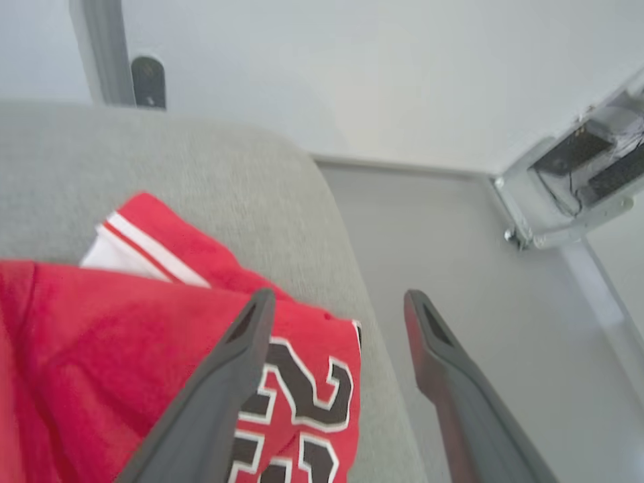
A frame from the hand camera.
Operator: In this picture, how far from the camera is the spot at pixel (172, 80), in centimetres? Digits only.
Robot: 48.9
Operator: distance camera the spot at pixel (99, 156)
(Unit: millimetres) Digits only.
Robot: 263
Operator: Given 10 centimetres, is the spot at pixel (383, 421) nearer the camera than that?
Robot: no
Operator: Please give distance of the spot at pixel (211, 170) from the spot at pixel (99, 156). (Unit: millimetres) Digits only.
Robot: 82
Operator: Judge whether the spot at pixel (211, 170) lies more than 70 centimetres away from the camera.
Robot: no
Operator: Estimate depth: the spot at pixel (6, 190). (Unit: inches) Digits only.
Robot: 8.7
